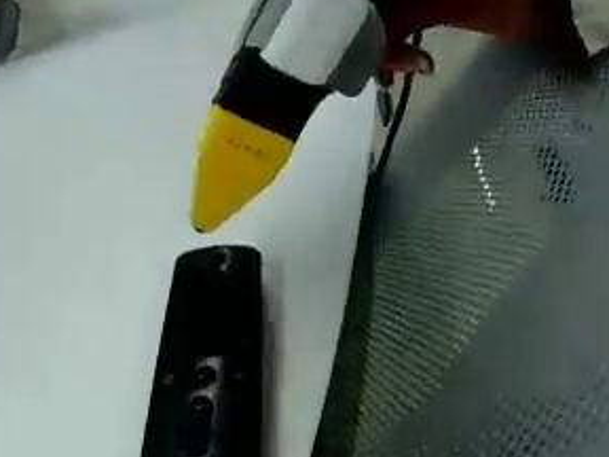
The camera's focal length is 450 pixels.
the surface at column 5, row 37 camera range: 434 mm.
the surface at column 94, row 37 camera range: 519 mm.
the surface at column 294, row 231 camera range: 224 mm.
the surface at column 144, row 94 camera range: 352 mm.
the surface at column 60, row 381 camera range: 138 mm.
